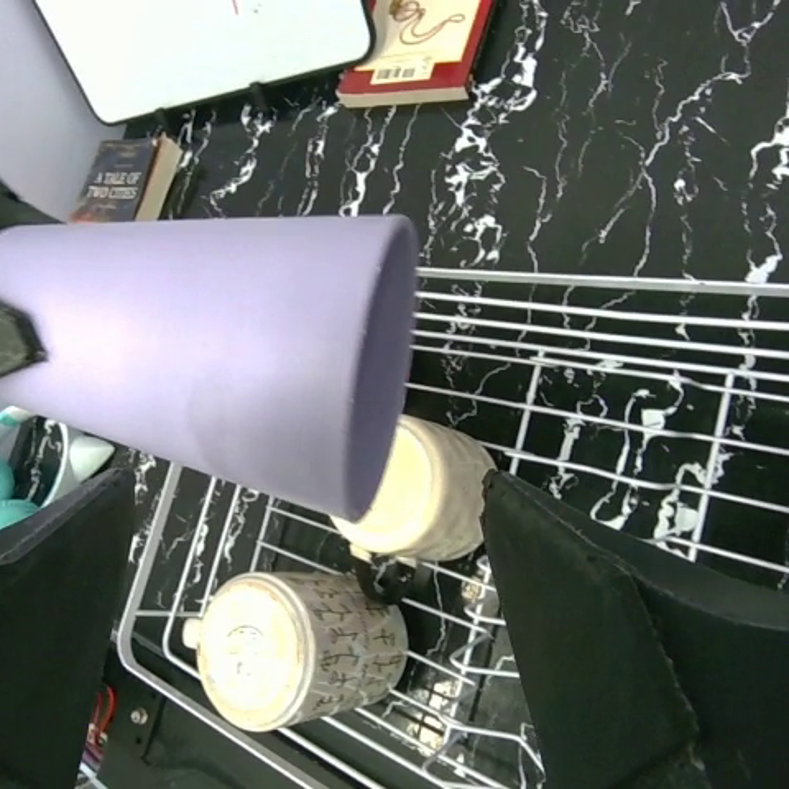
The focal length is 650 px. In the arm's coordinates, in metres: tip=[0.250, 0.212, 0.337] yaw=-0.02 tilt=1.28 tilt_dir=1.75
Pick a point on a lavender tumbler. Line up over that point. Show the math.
Lavender tumbler: at (235, 349)
Spot straight below the gripper: (333, 495)
Gap right in the picture ≈ -0.010 m
Gap up in the picture ≈ 0.033 m
Picture right, in the arm's axes = (cos(yaw), sin(yaw)) = (cos(-0.02), sin(-0.02)) = (1.000, -0.020)
Picture up, in the arm's axes = (-sin(yaw), cos(yaw)) = (0.020, 1.000)
Move = gap right × picture right + gap up × picture up = -0.010 × (1.000, -0.020) + 0.033 × (0.020, 1.000) = (-0.009, 0.033) m
Target = tip + move = (0.250, 0.212) + (-0.009, 0.033) = (0.241, 0.245) m
Length of the move = √((-0.009)² + 0.033²) = 0.034 m
Lined up to begin with (within 0.02 m)? 0.034 ≥ 0.02, so no
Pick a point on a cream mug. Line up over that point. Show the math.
Cream mug: at (295, 648)
Spot straight below the gripper: (333, 495)
Gap right in the picture ≈ -0.133 m
Gap up in the picture ≈ -0.038 m
Picture right, in the arm's axes = (cos(yaw), sin(yaw)) = (cos(-0.02), sin(-0.02)) = (1.000, -0.020)
Picture up, in the arm's axes = (-sin(yaw), cos(yaw)) = (0.020, 1.000)
Move = gap right × picture right + gap up × picture up = -0.133 × (1.000, -0.020) + (-0.038) × (0.020, 1.000) = (-0.134, -0.035) m
Target = tip + move = (0.250, 0.212) + (-0.134, -0.035) = (0.116, 0.177) m
Length of the move = √((-0.134)² + (-0.035)²) = 0.138 m
Lined up to begin with (within 0.02 m)? 0.138 ≥ 0.02, so no
